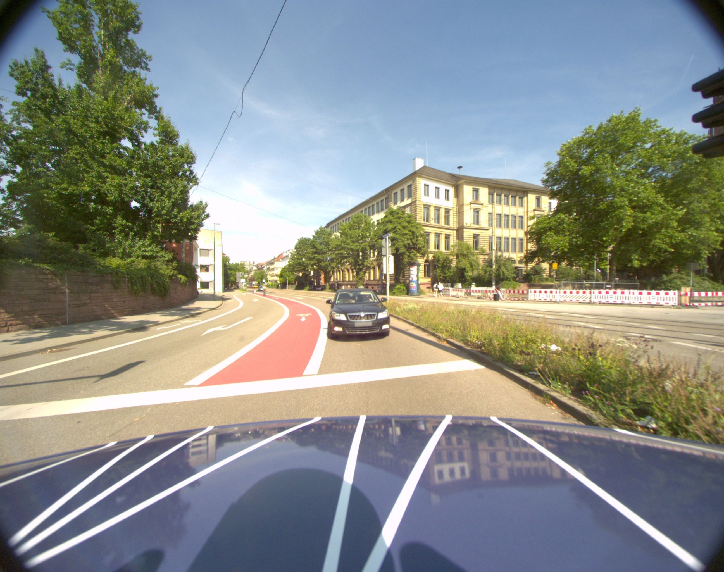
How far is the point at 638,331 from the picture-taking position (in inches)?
341

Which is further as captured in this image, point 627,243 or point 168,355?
point 627,243

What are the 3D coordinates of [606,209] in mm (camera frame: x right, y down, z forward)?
(25666, -8384, 26849)

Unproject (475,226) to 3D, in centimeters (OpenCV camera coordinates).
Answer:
(1970, -1097, 4458)

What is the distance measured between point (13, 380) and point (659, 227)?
159ft

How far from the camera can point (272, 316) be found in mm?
14420

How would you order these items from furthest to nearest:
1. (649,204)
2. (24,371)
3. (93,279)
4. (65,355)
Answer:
(649,204) → (93,279) → (65,355) → (24,371)

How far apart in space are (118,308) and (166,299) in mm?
4272

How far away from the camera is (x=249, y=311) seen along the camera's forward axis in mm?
18070

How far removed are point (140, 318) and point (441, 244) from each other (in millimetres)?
40694

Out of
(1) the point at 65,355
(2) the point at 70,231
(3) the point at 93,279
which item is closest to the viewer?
(1) the point at 65,355

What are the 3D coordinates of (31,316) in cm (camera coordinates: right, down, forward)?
(-1235, 102, 945)

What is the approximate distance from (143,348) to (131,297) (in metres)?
8.96

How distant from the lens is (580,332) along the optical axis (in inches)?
337

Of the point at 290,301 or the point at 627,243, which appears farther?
the point at 627,243

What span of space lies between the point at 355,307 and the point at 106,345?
8.16 meters

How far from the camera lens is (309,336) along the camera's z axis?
8.52m

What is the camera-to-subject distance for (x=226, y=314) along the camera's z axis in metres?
16.6

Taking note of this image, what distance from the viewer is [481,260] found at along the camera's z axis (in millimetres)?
36496

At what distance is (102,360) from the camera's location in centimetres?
643

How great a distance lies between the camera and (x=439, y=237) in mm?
44320

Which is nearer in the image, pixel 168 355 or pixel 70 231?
pixel 168 355

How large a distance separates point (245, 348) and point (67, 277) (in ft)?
33.0
